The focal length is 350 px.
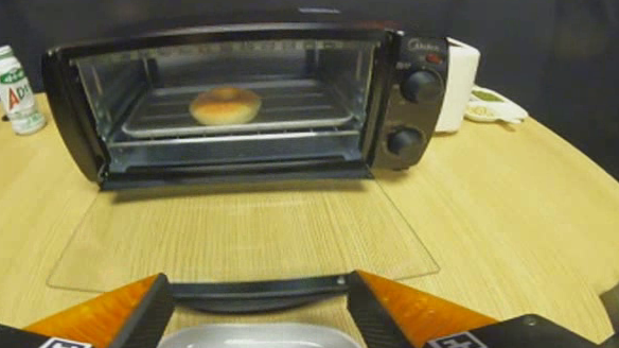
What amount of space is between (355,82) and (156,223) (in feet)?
0.92

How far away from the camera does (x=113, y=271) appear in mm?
269

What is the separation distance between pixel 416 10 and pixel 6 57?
95.8 cm

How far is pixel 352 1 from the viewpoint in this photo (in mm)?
782

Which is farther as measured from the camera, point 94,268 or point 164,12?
point 164,12

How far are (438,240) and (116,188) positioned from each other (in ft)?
1.14

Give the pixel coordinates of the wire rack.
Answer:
(302,110)

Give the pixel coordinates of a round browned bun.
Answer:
[226,107]

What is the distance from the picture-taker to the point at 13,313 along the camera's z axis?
197 mm

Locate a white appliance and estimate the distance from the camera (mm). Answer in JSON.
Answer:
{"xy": [461, 85], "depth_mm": 466}

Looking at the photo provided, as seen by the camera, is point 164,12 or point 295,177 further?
point 164,12

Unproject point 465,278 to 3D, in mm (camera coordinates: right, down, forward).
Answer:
(150, 112, 290)

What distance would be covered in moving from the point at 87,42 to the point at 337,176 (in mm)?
295

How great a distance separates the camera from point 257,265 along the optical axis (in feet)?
0.97

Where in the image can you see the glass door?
(244, 239)

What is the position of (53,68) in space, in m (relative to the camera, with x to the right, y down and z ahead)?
(-0.227, -0.110, 0.236)

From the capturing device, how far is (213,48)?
274 millimetres

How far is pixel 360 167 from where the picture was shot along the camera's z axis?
1.257ft

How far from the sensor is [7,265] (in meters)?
0.24

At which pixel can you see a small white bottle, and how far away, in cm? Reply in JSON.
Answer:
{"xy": [17, 90], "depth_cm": 42.8}

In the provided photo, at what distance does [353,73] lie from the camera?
385 millimetres

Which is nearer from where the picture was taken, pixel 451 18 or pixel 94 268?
pixel 94 268
